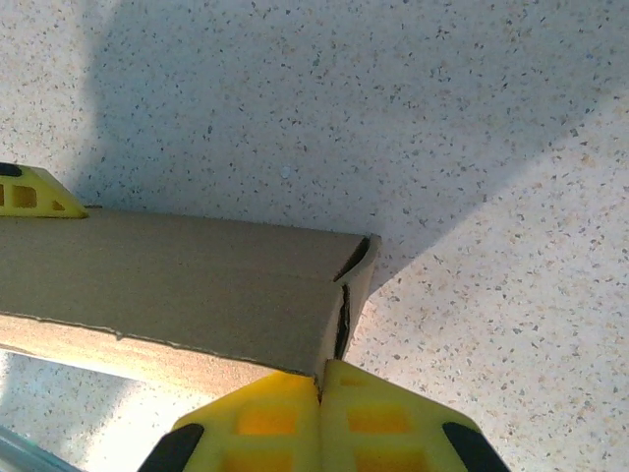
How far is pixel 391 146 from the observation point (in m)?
0.23

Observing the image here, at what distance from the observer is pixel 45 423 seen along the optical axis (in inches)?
12.91

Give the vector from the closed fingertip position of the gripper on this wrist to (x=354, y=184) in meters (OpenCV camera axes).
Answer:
(0.023, -0.069, 0.148)

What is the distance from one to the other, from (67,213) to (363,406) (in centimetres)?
20.6

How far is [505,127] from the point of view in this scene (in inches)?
8.48

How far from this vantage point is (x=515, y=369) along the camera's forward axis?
221 mm

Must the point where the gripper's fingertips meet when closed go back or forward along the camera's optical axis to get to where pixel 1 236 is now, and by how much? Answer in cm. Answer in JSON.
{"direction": "forward", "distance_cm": 6.8}

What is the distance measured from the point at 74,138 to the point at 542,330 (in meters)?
0.36

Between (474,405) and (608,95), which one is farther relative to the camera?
(474,405)

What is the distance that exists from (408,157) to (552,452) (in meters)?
0.19

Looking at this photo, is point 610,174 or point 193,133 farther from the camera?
point 193,133

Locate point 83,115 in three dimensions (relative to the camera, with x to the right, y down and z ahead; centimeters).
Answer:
(-18.2, -9.7, 29.8)

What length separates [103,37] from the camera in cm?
28.8

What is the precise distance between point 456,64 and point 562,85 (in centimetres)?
5.7

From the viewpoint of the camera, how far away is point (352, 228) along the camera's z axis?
244 mm

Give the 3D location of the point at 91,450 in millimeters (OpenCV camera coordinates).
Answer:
(-186, 175, 315)

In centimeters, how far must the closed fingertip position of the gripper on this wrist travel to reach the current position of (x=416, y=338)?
15.7

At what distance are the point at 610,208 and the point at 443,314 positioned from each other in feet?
0.34

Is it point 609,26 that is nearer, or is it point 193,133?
point 609,26

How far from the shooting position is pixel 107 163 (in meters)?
0.29

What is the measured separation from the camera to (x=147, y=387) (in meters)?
0.29

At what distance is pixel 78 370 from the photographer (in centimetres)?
31.4

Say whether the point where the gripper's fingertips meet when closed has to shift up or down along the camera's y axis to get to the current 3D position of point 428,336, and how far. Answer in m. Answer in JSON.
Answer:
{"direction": "down", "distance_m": 0.024}

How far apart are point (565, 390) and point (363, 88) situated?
0.21 m

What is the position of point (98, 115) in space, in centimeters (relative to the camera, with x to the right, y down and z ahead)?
(-16.7, -9.6, 29.3)
